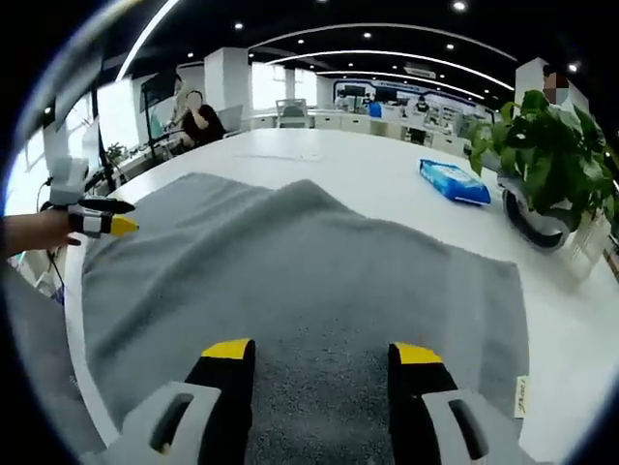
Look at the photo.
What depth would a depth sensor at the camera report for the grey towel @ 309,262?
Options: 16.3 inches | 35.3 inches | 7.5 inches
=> 7.5 inches
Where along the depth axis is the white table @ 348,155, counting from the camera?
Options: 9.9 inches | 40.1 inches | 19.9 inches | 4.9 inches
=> 19.9 inches
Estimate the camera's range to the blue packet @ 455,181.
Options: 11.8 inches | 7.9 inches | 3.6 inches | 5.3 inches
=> 11.8 inches
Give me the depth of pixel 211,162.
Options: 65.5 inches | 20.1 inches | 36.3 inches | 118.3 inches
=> 20.1 inches
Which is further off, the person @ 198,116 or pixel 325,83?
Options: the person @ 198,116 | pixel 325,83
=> pixel 325,83
